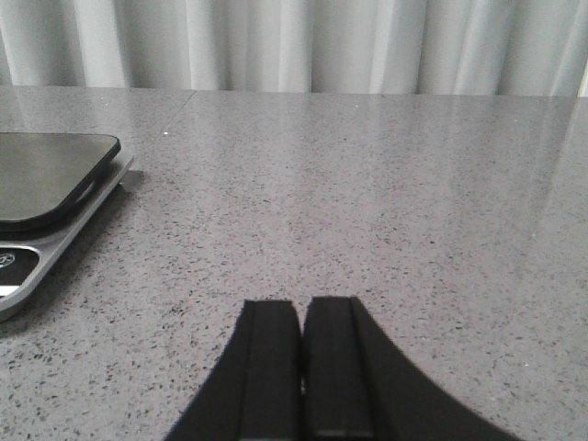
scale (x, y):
(45, 192)
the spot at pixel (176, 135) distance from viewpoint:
49.7 cm
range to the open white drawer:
not in this picture
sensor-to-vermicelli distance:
no vermicelli in this image
